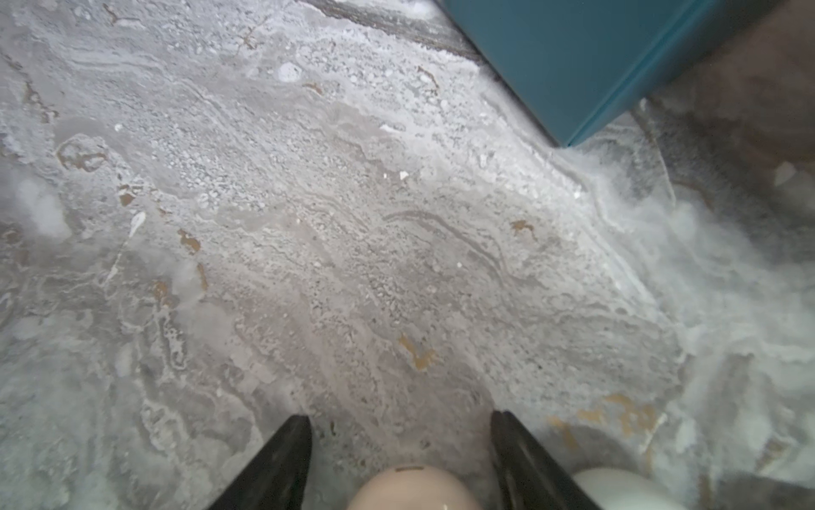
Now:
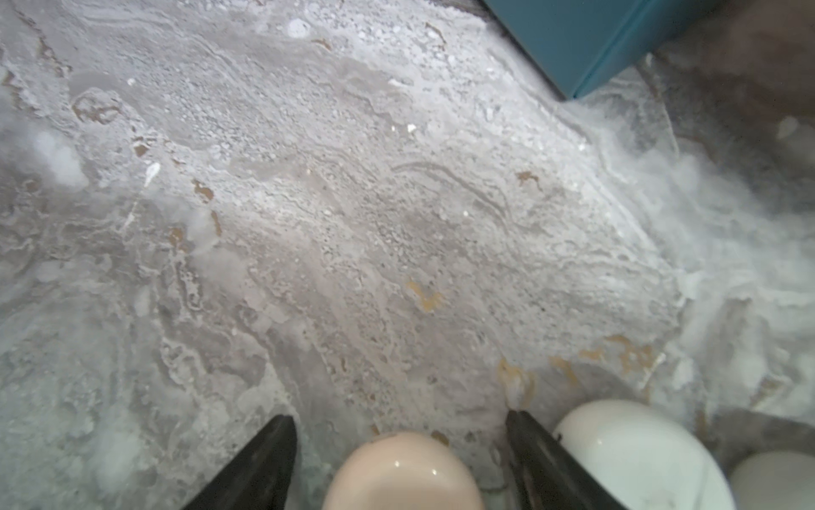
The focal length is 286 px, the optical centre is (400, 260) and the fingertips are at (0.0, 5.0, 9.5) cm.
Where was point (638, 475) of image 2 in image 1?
out of view
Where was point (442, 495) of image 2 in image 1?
out of view
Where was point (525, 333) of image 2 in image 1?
[522, 393]
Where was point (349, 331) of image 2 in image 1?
[339, 391]
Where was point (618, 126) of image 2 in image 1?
[614, 173]
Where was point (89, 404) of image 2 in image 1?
[65, 473]
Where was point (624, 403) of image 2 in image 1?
[620, 472]
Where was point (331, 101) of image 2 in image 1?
[322, 147]
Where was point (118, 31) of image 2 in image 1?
[106, 75]
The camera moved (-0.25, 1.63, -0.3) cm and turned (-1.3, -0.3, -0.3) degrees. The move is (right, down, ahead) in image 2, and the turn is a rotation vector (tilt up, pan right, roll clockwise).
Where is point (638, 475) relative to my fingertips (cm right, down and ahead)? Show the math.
In image 1: out of view, so can't triangulate
Estimated depth ≈ 7.8 cm
Right of the camera ≈ 6.5 cm
Down from the camera ≈ 5.5 cm
From the fingertips = (right, down, depth) - fingertips = (6.5, 5.5, 7.8) - (0.0, 5.0, 9.5) = (6.5, 0.5, -1.7) cm
Between the fingers? no
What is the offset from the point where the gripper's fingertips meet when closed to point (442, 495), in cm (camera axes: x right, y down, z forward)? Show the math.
In image 1: out of view, so can't triangulate
Estimated depth ≈ 7.6 cm
Right of the camera ≈ 1.1 cm
Down from the camera ≈ 5.8 cm
From the fingertips = (right, down, depth) - fingertips = (1.1, 5.8, 7.6) - (0.0, 5.0, 9.5) = (1.1, 0.8, -1.9) cm
Between the fingers? yes
